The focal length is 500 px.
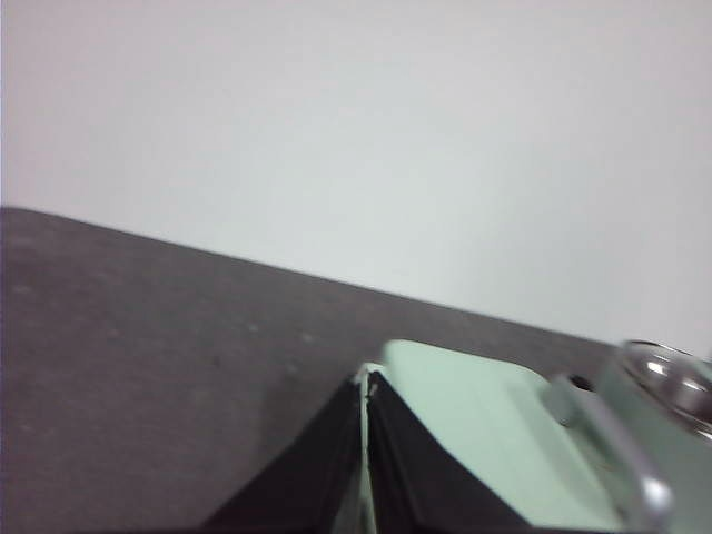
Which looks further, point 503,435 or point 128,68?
point 128,68

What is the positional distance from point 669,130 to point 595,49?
0.174 metres

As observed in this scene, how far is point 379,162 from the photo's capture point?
0.728 metres

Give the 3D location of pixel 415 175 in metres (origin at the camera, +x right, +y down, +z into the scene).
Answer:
(0.075, -0.136, 0.740)

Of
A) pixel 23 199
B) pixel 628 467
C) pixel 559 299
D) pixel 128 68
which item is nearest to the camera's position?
pixel 628 467

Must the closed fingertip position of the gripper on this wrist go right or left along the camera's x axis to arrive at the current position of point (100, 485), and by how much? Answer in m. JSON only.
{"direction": "left", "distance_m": 0.177}

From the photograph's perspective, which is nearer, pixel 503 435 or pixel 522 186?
pixel 503 435

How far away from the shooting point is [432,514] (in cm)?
6.9

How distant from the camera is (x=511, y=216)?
781mm

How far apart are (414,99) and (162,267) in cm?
40.6

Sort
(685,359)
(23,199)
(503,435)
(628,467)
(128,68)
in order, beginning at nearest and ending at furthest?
(628,467), (503,435), (685,359), (128,68), (23,199)

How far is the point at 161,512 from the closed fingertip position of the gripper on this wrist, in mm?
282

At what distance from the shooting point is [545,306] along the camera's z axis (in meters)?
0.849

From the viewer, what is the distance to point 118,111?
667 mm

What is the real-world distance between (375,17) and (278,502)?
2.255 ft

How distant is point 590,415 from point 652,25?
1.953 feet

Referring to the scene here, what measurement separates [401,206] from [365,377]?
2.143 feet

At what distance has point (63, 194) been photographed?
69.7 centimetres

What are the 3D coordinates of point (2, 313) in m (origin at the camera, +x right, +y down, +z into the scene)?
(-0.338, 0.043, 0.473)

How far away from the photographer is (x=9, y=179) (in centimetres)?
68.3

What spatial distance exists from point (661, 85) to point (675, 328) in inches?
16.70

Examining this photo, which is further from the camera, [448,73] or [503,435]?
[448,73]

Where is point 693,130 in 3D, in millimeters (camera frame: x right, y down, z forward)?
(493, -205, 759)

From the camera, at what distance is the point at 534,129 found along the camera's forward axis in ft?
2.406

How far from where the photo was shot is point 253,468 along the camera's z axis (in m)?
0.390

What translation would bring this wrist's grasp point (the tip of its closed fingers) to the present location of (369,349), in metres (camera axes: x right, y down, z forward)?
(0.006, 0.071, 0.492)

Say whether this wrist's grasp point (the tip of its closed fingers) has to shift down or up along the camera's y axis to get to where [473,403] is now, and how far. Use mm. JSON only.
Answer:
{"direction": "down", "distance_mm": 78}
